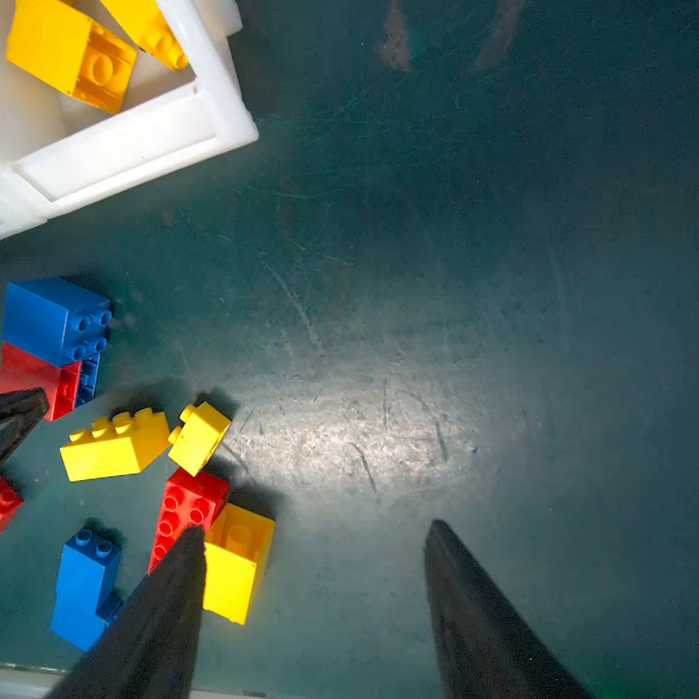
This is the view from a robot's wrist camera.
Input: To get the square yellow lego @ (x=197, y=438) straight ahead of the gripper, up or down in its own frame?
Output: Move down.
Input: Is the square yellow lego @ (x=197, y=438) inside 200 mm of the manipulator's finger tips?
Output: yes
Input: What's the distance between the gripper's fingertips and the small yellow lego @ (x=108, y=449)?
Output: It's 15.9 cm.
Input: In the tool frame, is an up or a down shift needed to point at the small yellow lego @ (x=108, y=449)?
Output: The gripper should go down.
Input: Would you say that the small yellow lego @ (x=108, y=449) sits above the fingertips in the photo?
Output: Yes.
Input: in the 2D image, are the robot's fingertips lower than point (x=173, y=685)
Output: No.
